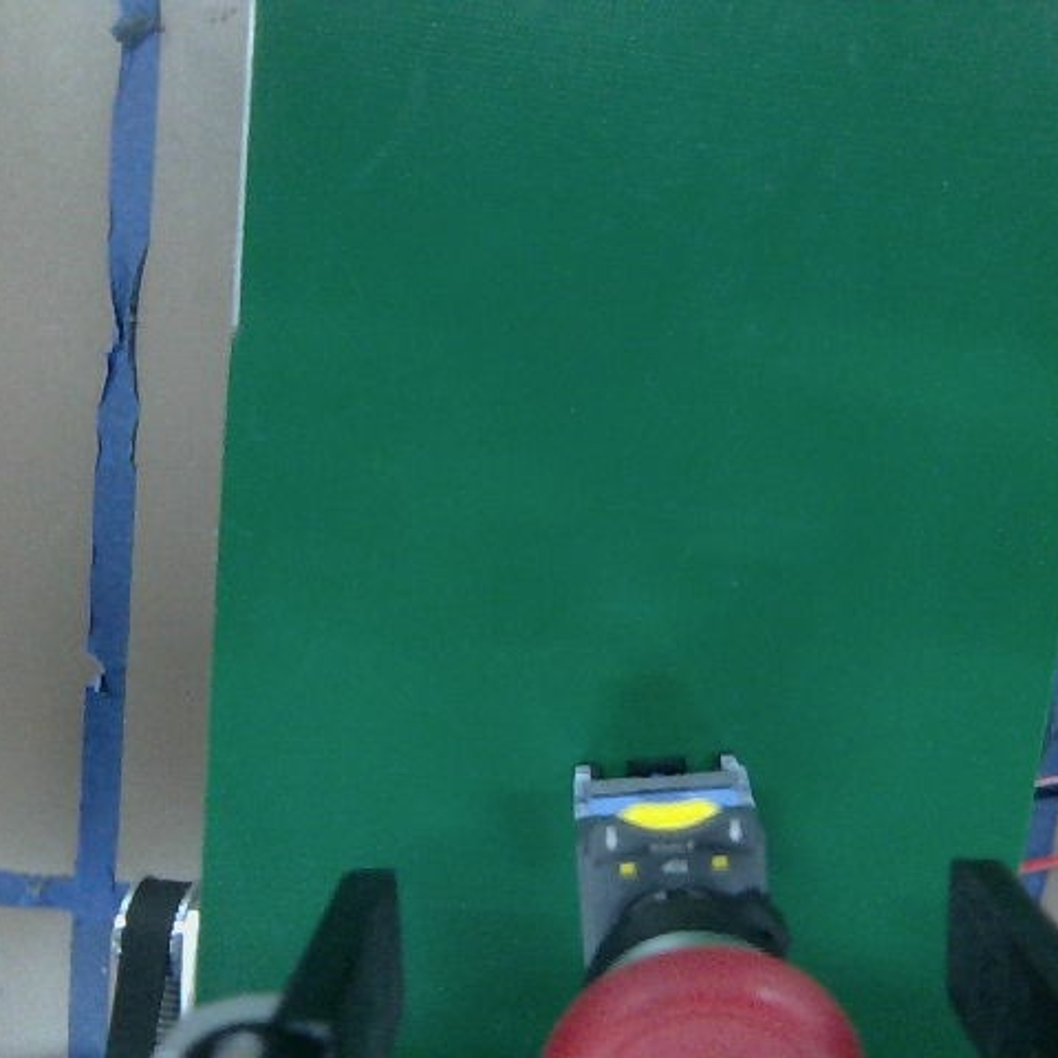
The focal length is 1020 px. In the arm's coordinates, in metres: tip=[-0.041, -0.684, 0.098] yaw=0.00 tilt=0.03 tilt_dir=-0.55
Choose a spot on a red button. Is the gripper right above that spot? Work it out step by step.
Red button: pixel (699, 1001)
Going straight down, the gripper lands at: (670, 905)
Offset right in the picture ≈ 0.001 m
Offset up in the picture ≈ -0.001 m
Picture right, in the arm's axes = (cos(yaw), sin(yaw)) = (cos(0.00), sin(0.00)) = (1.000, 0.000)
Picture up, in the arm's axes = (-sin(yaw), cos(yaw)) = (0.000, 1.000)
Move = offset right * picture right + offset up * picture up = 0.001 * (1.000, 0.000) + (-0.001) * (0.000, 1.000) = (0.001, -0.001) m
Target = tip + move = (-0.041, -0.684) + (0.001, -0.001) = (-0.040, -0.685) m
Length of the move = sqrt(0.001^2 + (-0.001)^2) = 0.001 m
Lined up (within 0.02 m)? 0.001 < 0.02, so yes
